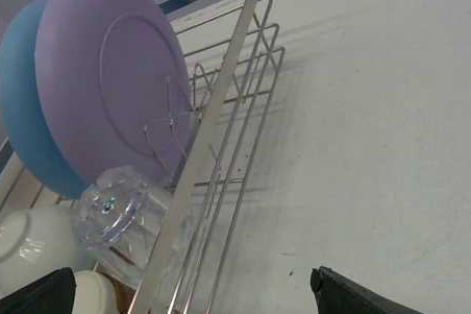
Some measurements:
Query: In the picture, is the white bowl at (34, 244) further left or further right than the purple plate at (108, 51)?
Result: Left
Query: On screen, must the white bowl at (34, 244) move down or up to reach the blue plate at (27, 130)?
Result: Up
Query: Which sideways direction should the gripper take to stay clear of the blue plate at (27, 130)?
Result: Right
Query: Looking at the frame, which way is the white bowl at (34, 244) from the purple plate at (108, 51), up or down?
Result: Down
